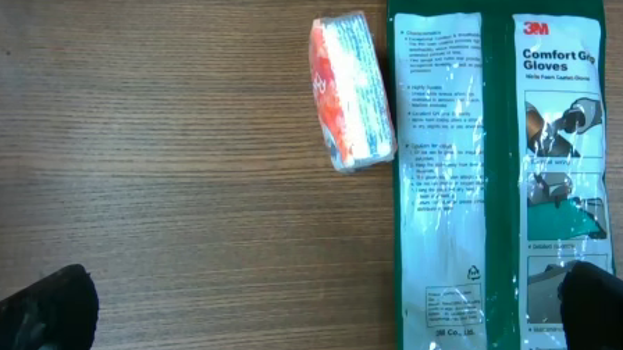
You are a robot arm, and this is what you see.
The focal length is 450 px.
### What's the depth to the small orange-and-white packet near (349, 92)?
21.1 centimeters

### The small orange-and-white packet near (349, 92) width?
3.5 centimeters

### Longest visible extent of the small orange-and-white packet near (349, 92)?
7.3 centimeters

